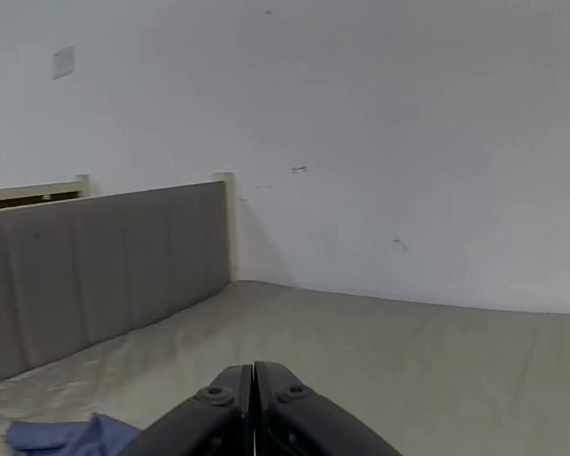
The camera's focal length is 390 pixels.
<question>Please tell me the depth of the point at [394, 397] as seen from the camera. Answer in a sentence.</question>
<answer>By my estimate, the point at [394, 397] is 0.67 meters from the camera.</answer>
<question>From where this photo was taken, how far away is the point at [51, 5]? Answer in a sentence.</question>
<answer>The distance from the camera to the point at [51, 5] comes out to 1.79 meters.</answer>
<question>From the camera's viewpoint, is the point at [28, 218] closer in than the point at [57, 156]? Return a boolean.</question>
<answer>True</answer>
<question>Estimate the distance between the camera and the point at [45, 189]. Answer in a sentence.</question>
<answer>The estimated depth of the point at [45, 189] from the camera is 1.55 meters.</answer>
<question>Which one is deeper in the image, the point at [25, 311] or the point at [229, 120]? Answer in a sentence.</question>
<answer>In this photo, of the point at [229, 120] and the point at [25, 311], the more distant one is the point at [229, 120].</answer>
<question>I'd like to know the distance between the point at [229, 120] and the point at [51, 5]. Answer in a sentence.</question>
<answer>The point at [229, 120] and the point at [51, 5] sit about 1.57 meters from each other.</answer>
<question>In the actual world, the point at [57, 156] is how far from the point at [45, 189]? Answer in a sentence.</question>
<answer>The vector from the point at [57, 156] to the point at [45, 189] has a length of 0.48 meters.</answer>
<question>Any idea how far the point at [394, 397] is from the point at [28, 218]? Answer in a sentence.</question>
<answer>The direct distance between the point at [394, 397] and the point at [28, 218] works out to 0.81 meters.</answer>
